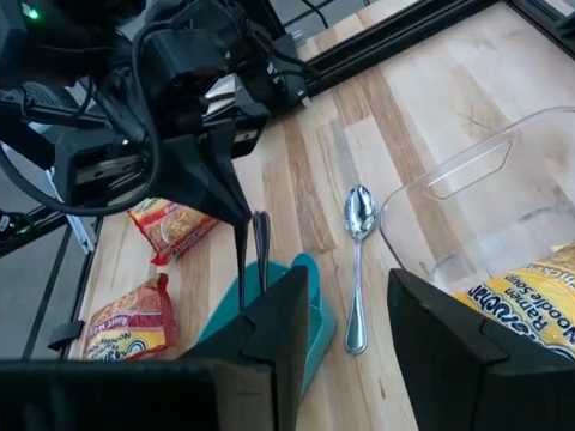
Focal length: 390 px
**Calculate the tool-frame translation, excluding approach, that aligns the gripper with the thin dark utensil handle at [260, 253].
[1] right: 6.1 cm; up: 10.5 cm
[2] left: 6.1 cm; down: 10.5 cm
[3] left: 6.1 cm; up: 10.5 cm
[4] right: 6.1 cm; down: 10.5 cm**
[2]

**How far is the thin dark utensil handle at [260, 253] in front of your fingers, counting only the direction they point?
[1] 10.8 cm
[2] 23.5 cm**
[2]

